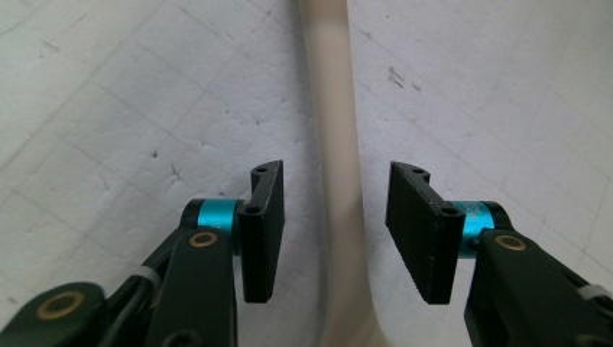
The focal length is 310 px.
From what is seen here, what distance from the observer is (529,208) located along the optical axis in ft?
0.446

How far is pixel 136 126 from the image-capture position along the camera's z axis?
103mm

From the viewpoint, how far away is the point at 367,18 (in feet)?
0.428

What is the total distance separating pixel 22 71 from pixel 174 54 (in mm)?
45

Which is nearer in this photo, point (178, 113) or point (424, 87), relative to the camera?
point (178, 113)

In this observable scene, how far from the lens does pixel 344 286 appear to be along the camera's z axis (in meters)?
0.099

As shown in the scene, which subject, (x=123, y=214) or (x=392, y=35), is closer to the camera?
(x=123, y=214)

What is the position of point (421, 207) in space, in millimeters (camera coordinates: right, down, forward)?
(26, 8, 72)

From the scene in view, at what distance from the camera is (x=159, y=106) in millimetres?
106

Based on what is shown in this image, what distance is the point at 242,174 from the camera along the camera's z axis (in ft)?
0.358

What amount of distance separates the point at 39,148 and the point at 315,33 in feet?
0.317

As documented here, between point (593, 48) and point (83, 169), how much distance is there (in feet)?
0.769

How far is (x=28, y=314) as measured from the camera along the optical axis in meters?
0.048

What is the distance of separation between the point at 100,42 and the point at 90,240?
0.065 meters

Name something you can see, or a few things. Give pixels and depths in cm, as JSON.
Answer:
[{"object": "handle", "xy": [333, 109], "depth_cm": 10.4}]

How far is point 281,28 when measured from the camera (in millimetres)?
121

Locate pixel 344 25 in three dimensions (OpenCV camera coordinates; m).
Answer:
(0.014, -0.056, 0.118)

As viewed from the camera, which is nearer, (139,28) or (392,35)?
(139,28)
